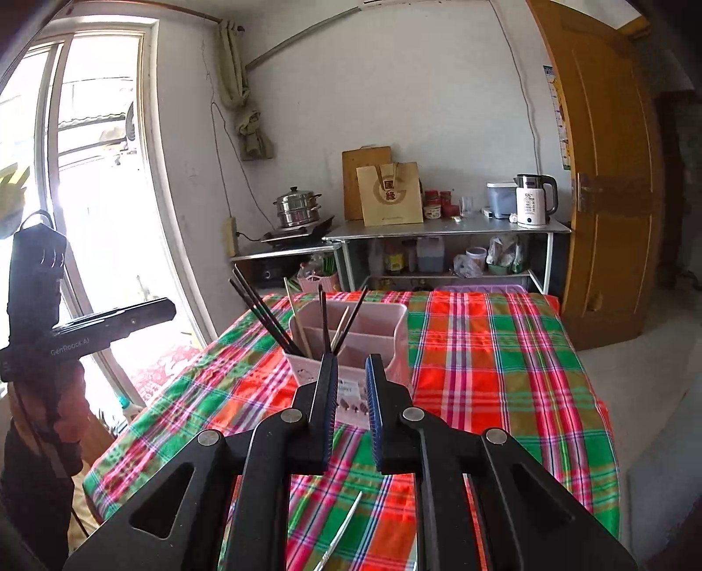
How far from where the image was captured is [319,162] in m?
1.591

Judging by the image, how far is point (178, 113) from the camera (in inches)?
39.99

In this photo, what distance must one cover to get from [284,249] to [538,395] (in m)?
1.309

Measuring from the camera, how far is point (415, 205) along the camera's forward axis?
1.286m

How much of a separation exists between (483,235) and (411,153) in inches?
25.32

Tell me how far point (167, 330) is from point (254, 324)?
6.541ft

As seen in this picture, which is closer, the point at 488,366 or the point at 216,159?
the point at 488,366

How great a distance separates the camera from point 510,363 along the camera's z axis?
372 millimetres

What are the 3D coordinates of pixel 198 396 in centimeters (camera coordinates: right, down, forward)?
(-28.0, 19.0, 42.2)

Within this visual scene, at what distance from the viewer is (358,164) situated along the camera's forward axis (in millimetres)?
1492

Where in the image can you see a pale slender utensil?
(333, 544)

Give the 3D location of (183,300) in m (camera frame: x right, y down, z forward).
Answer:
(-0.961, 0.031, 1.360)

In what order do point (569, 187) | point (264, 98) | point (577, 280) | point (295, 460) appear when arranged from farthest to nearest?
point (264, 98), point (569, 187), point (577, 280), point (295, 460)

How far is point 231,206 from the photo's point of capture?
1.504m

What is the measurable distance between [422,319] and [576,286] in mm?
1089

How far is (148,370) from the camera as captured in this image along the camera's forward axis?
1606mm

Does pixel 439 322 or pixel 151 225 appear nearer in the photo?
pixel 439 322

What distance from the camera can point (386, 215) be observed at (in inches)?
53.01
